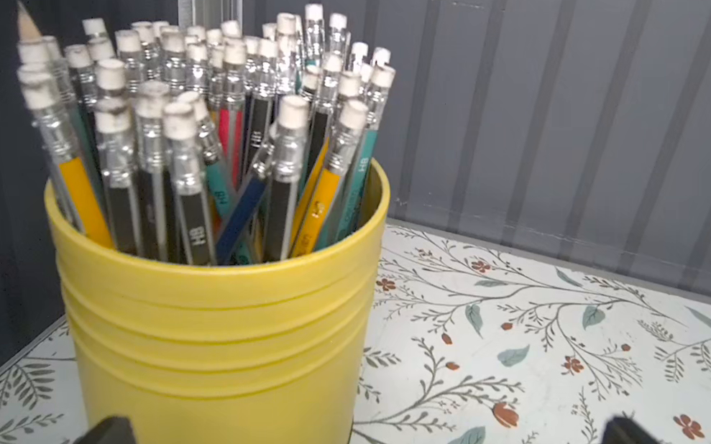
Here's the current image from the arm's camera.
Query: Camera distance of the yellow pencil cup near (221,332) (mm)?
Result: 138 millimeters
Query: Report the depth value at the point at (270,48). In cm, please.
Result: 16.0 centimeters
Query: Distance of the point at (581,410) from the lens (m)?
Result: 0.314 meters
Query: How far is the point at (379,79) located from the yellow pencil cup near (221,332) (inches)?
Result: 3.4 inches
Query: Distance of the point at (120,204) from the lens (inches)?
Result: 4.8 inches
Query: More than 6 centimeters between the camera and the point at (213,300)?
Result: yes
